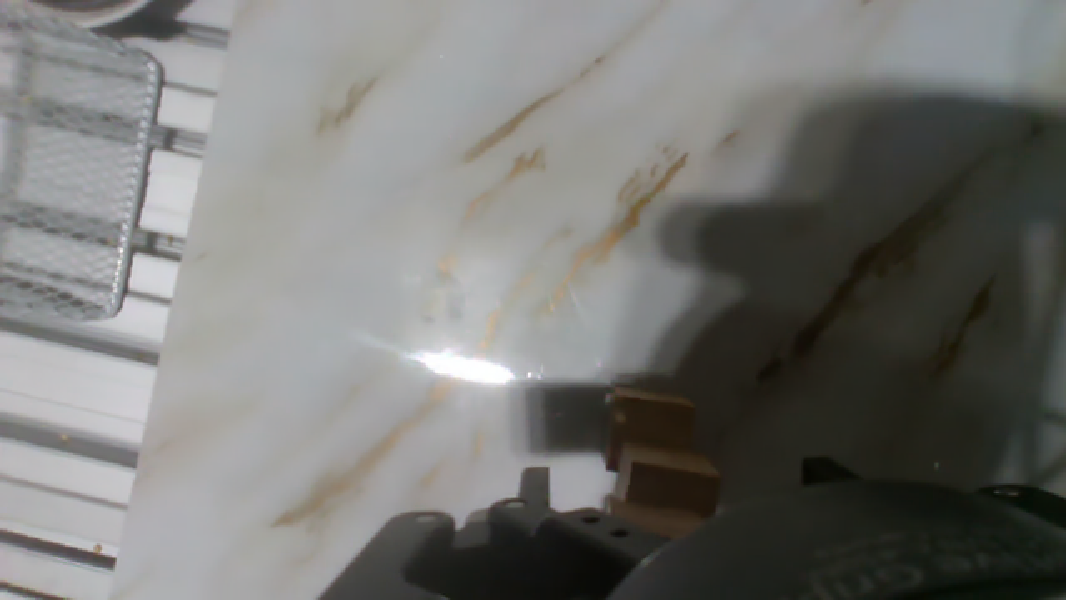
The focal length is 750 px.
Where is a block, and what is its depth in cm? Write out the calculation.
Position in the image: (653, 417)
Edges: (608, 428), (691, 436)
Size in the image = sqrt((691 - 608)^2 + (436 - 428)^2) = 83 px
Real size ≈ 3.1 cm
Depth = focal length * real size / size in the image = 750 * 3.1 / 83 = 28.0 cm
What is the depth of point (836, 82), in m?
0.310
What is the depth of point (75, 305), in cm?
31.9
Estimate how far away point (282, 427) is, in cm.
31.7
